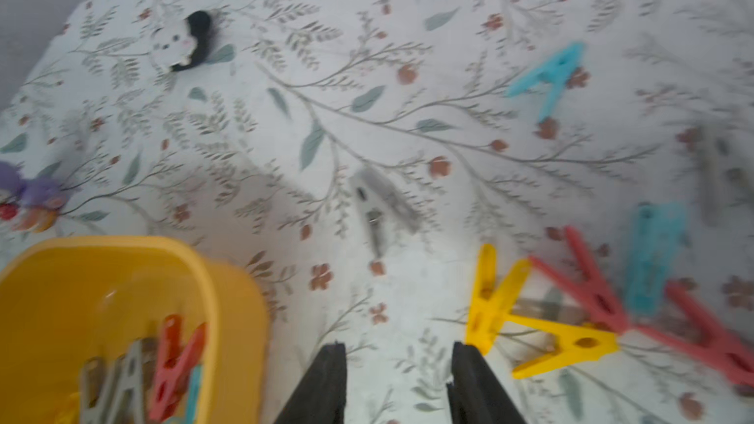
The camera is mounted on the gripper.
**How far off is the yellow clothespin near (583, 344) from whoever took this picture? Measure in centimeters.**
The depth of the yellow clothespin near (583, 344) is 17.4 centimeters.

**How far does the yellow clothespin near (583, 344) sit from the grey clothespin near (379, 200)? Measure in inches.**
The actual distance between the grey clothespin near (379, 200) and the yellow clothespin near (583, 344) is close to 5.5 inches.

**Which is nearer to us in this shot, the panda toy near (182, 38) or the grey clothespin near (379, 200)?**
Of the panda toy near (182, 38) and the grey clothespin near (379, 200), the camera is closer to the grey clothespin.

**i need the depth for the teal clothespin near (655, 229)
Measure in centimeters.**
The teal clothespin near (655, 229) is at a depth of 18.9 centimeters.

